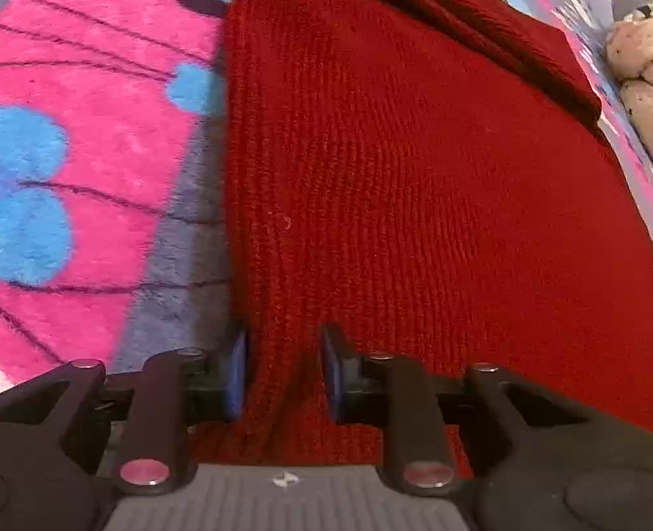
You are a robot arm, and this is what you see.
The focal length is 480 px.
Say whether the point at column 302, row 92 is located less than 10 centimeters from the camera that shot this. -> No
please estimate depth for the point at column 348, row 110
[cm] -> 26.2 centimeters.
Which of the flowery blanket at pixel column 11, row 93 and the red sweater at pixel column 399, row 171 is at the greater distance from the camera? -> Farther: the red sweater
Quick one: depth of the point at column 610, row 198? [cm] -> Depth: 44.7 centimeters.
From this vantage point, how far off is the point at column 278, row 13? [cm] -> I'd estimate 26.0 centimeters.
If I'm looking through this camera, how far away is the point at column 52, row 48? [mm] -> 177 millimeters or so.
